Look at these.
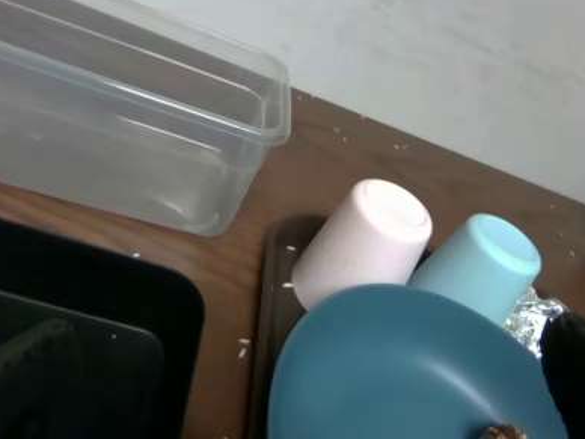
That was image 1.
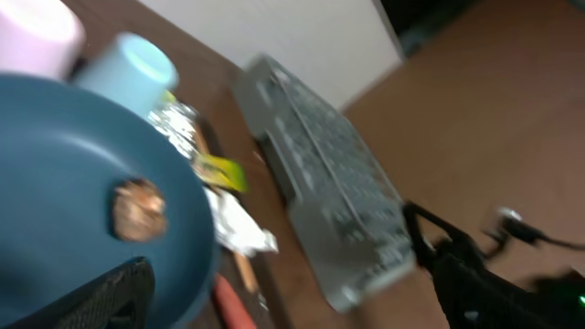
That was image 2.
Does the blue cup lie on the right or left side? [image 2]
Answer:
Left.
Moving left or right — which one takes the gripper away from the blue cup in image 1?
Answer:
Left.
